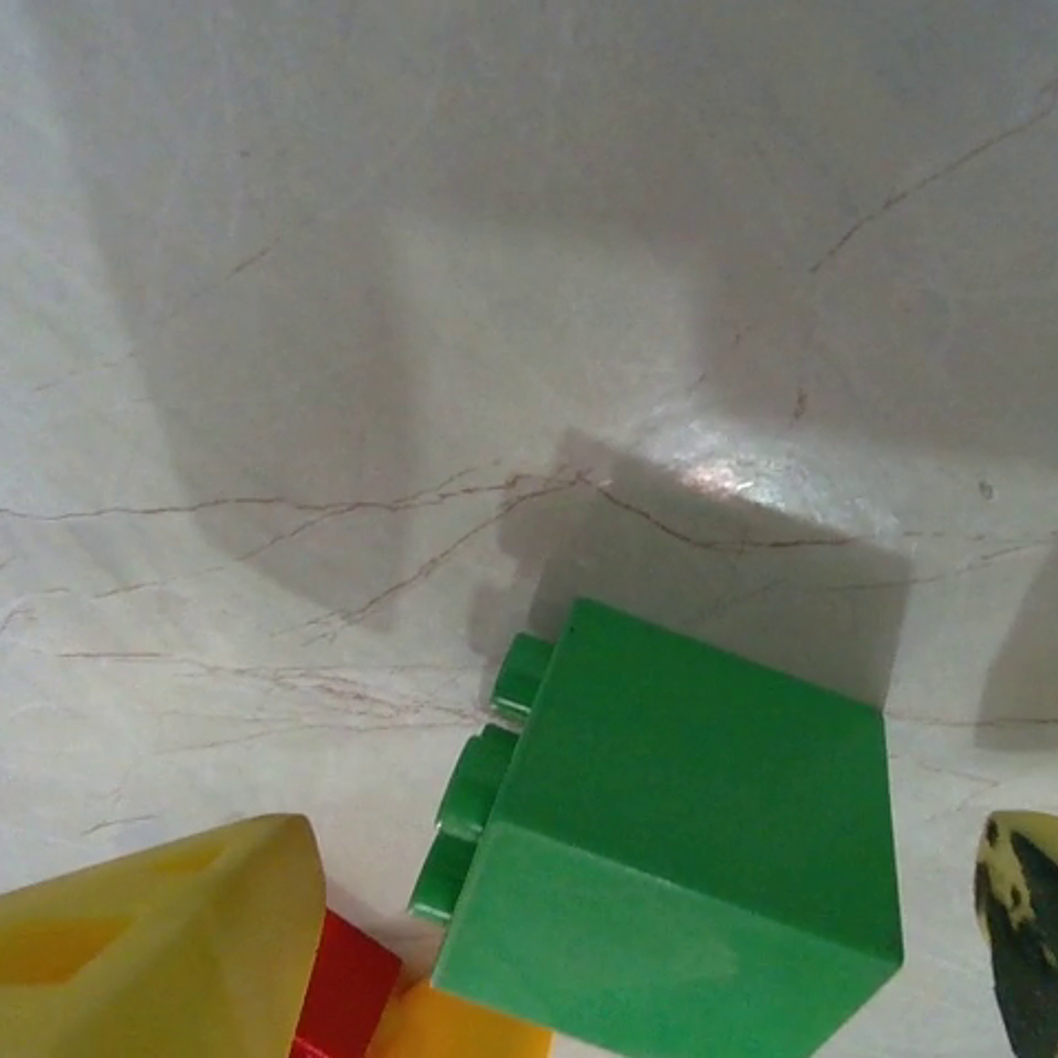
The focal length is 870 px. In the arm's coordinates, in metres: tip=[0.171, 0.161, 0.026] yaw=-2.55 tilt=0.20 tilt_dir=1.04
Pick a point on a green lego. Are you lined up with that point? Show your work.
Green lego: pixel (660, 880)
Going straight down, the gripper lands at: (647, 858)
Gap right in the picture ≈ 0.004 m
Gap up in the picture ≈ 0.014 m, ignoring height (the point only appears below the landing spot because of the viewpoint)
Picture right, in the arm's axes = (cos(yaw), sin(yaw)) = (cos(-2.55), sin(-2.55)) = (-0.830, -0.558)
Picture up, in the arm's axes = (-sin(yaw), cos(yaw)) = (0.558, -0.830)
Move = gap right × picture right + gap up × picture up = 0.004 × (-0.830, -0.558) + 0.014 × (0.558, -0.830) = (0.004, -0.014) m
New position = tip + move = (0.171, 0.161) + (0.004, -0.014) = (0.175, 0.147) m
Distance to move = √(0.004² + (-0.014)²) = 0.015 m
Lined up (within 0.02 m)? 0.015 < 0.02, so yes
